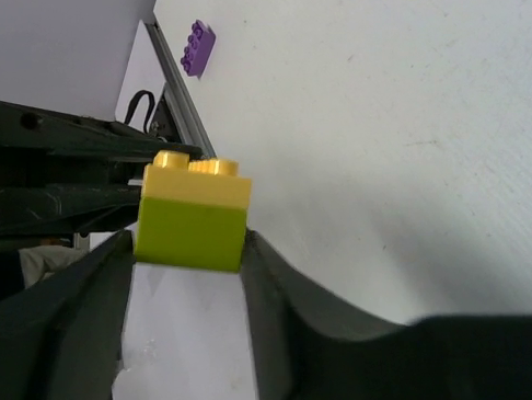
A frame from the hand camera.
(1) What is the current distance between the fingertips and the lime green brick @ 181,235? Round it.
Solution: 2 cm
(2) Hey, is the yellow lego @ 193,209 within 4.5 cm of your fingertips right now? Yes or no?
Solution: yes
